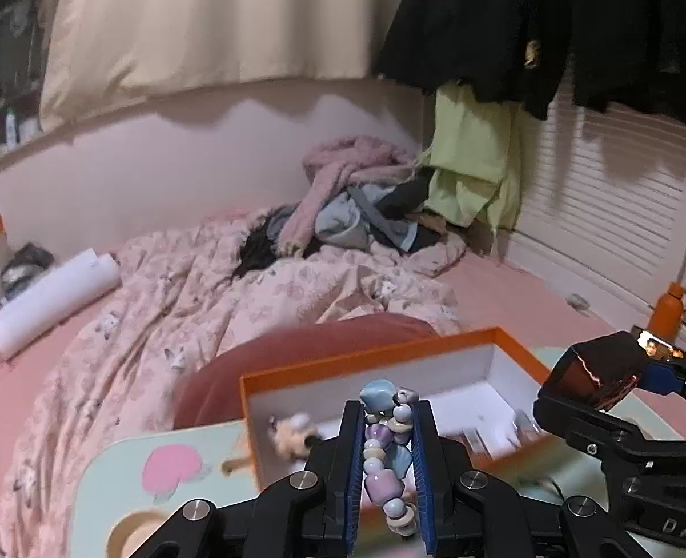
range to the small plush toy @ (x=293, y=433) ... 24.6 cm.
the orange box @ (x=331, y=370) depth ... 27.3 cm.
point (x=542, y=289) camera range ... 90.3 cm.
estimated 3D distance, point (x=542, y=289) to the small plush toy @ (x=293, y=433) ... 90.5 cm.
